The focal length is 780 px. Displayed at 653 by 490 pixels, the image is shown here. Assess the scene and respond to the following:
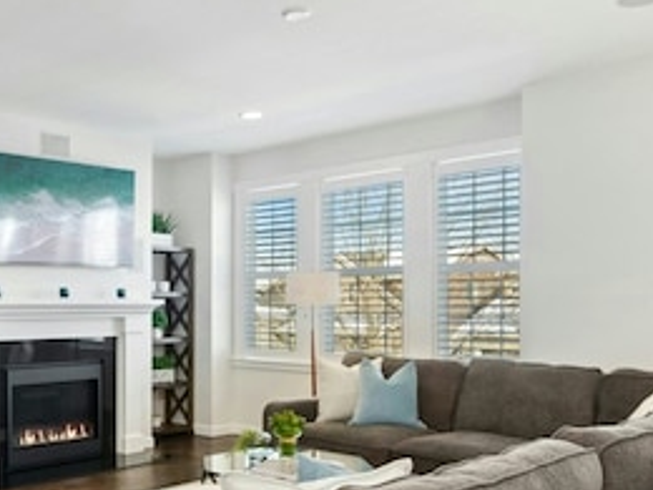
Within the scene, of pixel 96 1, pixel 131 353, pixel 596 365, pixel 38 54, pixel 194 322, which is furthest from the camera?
pixel 194 322

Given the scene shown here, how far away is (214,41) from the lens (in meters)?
4.28

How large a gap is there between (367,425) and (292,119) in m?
2.45

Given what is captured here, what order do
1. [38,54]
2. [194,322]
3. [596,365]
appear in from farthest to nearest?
[194,322]
[596,365]
[38,54]

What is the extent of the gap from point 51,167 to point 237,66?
6.04 feet

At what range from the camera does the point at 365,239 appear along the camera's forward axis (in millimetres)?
6771

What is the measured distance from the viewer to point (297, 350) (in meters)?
7.12

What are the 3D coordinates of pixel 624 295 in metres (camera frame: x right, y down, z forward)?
(1.72, 0.33, 5.24)

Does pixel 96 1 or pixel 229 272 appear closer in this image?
pixel 96 1

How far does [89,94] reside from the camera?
203 inches

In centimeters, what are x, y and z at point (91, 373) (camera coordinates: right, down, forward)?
(-186, 102, 594)

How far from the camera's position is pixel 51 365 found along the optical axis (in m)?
5.64

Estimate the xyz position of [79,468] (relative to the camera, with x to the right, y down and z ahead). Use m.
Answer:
(-1.86, 1.70, 5.57)

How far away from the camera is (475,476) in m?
1.86

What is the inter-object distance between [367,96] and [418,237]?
4.26 feet

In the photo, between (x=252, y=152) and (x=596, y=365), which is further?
(x=252, y=152)

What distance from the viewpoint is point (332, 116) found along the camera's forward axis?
246 inches

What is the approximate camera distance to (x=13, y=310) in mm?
5323

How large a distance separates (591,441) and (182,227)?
5711mm

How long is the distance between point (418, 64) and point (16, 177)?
2837mm

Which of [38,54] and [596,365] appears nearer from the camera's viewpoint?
[38,54]

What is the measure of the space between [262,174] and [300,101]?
181 centimetres

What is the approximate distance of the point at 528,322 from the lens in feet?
18.4
